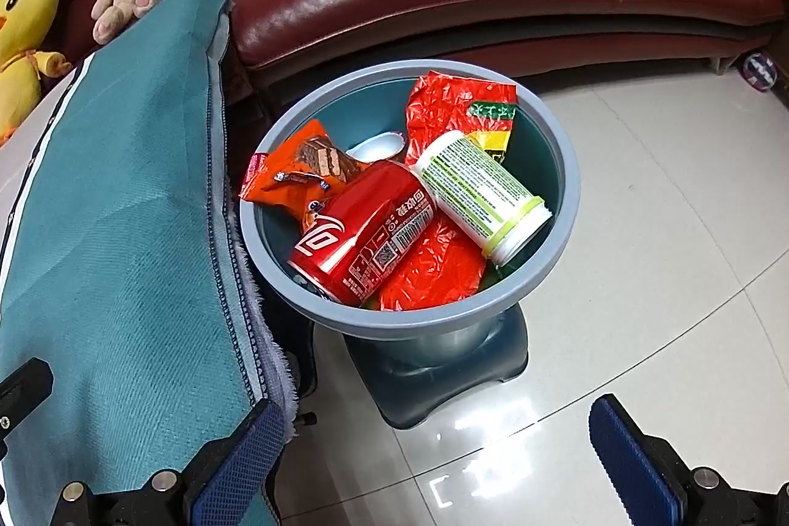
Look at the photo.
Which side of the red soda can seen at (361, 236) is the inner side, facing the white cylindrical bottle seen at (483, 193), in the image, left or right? right
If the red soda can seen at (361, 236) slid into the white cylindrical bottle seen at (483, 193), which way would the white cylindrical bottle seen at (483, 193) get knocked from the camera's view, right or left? right
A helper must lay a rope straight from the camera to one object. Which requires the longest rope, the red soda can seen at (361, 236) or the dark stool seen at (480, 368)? the dark stool
